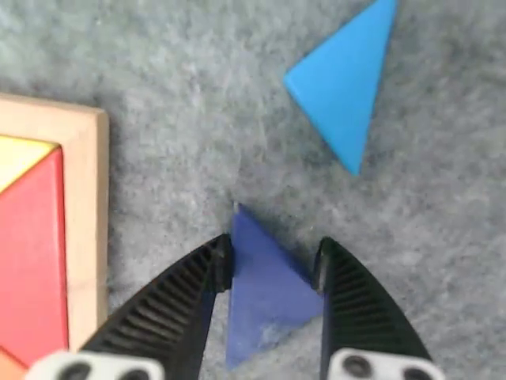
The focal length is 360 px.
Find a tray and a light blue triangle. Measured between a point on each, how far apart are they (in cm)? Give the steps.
Tray: pixel (85, 222), depth ~ 10.9 cm
Light blue triangle: pixel (344, 88), depth ~ 9.3 cm
Gap in the image plane ~ 8.2 cm
Depth gap = 10.9 - 9.3 = 1.6 cm
Total distance = sqrt(gap in the image plane**2 + depth gap**2) = sqrt(8.2**2 + 1.6**2) = 8.4 cm
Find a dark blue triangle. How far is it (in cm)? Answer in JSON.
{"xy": [265, 297], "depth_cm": 11.8}
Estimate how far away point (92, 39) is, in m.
0.097
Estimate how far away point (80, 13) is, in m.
0.095
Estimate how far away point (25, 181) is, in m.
0.103
